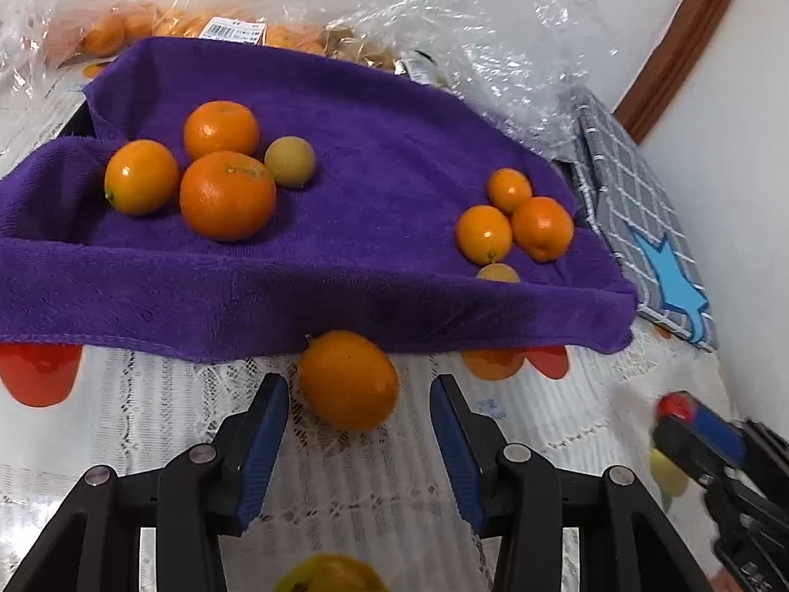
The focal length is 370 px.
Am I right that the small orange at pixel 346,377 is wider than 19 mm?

Yes.

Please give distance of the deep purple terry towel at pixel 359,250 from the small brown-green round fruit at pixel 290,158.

Approximately 58 mm.

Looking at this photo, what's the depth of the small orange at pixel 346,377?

Approximately 114 mm.

